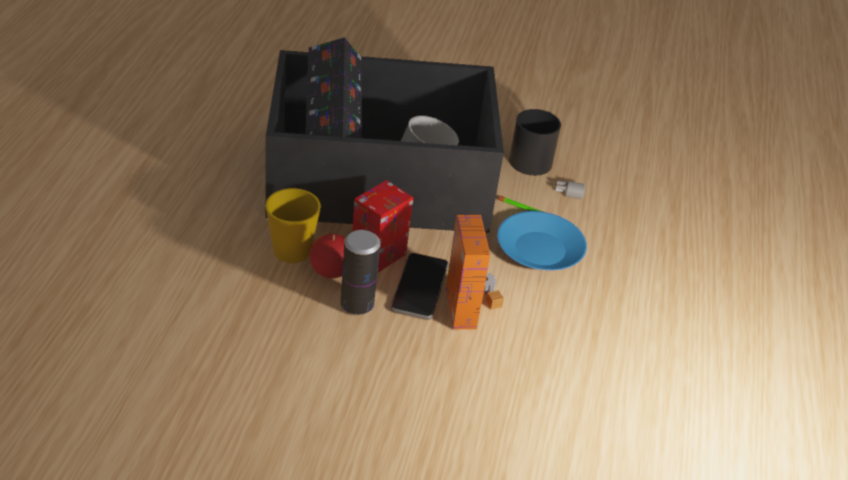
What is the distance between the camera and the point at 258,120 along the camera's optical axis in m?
2.028

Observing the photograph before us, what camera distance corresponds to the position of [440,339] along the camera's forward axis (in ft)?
5.392

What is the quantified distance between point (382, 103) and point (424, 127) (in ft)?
0.422

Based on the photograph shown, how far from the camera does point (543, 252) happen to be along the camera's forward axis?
1.814m

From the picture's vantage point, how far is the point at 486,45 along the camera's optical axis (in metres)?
2.317

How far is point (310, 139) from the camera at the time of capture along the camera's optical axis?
1.712m

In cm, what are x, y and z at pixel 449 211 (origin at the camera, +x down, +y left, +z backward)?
(-4.8, -4.3, -181.2)

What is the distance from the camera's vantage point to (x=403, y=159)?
1.740 metres

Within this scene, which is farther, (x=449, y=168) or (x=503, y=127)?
(x=503, y=127)

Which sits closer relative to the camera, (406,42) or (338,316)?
(338,316)

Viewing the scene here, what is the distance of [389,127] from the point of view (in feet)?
6.563

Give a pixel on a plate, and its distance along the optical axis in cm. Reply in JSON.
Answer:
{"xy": [542, 240], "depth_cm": 183.8}

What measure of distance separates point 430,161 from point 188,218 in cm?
41.5

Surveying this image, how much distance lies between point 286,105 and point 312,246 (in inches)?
14.75

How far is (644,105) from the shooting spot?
2.199 meters

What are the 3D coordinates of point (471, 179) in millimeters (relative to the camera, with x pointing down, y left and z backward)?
(-99, -78, -1769)

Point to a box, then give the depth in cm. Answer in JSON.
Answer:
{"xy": [467, 272], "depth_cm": 158.4}

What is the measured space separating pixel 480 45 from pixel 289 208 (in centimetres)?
75.5
